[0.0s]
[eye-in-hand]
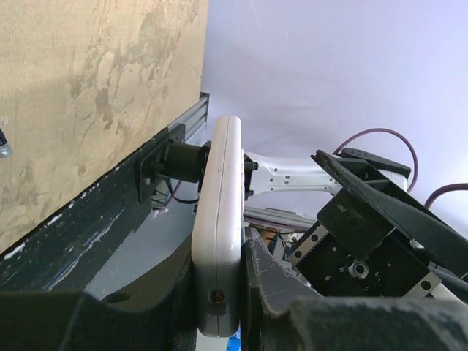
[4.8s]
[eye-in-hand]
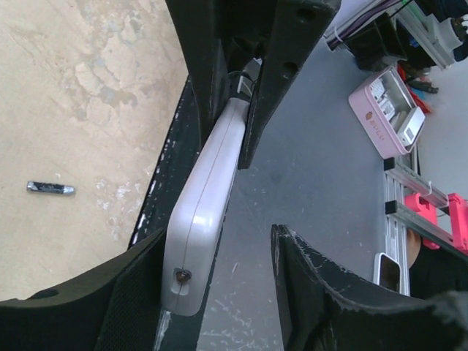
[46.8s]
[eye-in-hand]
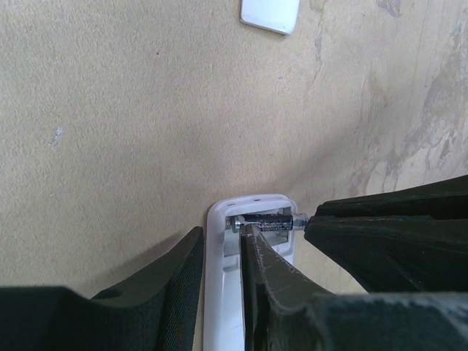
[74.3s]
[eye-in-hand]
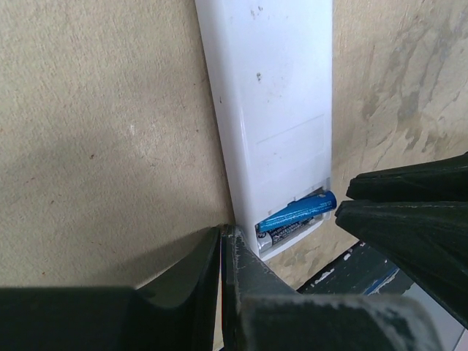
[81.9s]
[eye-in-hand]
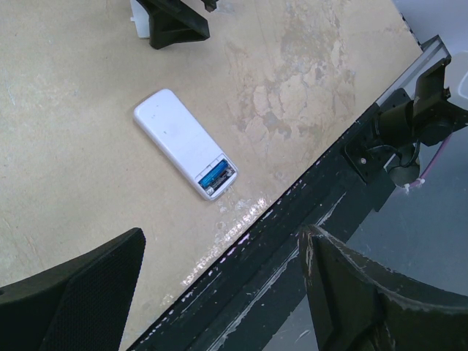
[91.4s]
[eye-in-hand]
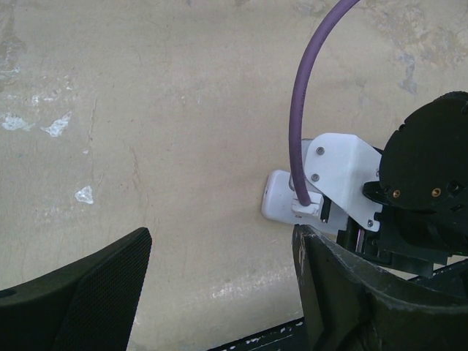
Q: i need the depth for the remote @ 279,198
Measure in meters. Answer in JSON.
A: {"answer_m": 0.336}
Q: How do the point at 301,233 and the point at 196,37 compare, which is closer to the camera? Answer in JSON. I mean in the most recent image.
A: {"answer": "point at 301,233"}
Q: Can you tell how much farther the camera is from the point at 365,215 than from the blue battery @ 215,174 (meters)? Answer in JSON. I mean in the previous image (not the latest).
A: {"answer_m": 0.093}
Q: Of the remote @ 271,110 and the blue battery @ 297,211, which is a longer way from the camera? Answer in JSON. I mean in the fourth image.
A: {"answer": "blue battery"}
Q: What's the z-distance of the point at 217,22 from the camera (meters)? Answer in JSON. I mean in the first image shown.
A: {"answer_m": 0.693}
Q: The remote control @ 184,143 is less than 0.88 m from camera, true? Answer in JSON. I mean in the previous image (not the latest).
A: {"answer": true}
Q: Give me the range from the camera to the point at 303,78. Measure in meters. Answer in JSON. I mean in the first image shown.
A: {"answer_m": 0.711}
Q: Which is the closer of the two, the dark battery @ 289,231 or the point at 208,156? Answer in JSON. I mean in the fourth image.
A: {"answer": "point at 208,156"}
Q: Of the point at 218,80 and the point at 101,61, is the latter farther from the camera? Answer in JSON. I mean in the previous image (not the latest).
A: {"answer": false}
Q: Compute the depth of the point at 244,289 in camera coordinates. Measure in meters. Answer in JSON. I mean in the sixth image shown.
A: {"answer_m": 0.335}
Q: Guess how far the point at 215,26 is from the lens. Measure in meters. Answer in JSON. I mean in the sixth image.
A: {"answer_m": 0.351}
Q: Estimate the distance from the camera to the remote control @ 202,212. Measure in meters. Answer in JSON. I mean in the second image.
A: {"answer_m": 0.104}
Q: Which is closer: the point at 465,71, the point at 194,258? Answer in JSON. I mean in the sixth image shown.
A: {"answer": "point at 194,258"}
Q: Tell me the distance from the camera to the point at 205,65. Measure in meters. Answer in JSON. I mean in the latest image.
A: {"answer_m": 0.345}
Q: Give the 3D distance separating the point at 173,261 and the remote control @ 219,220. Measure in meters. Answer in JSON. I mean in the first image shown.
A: {"answer_m": 0.020}
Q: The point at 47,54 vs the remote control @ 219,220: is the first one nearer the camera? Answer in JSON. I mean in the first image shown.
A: {"answer": false}
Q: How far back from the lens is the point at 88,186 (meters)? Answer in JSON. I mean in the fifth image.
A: {"answer_m": 0.323}
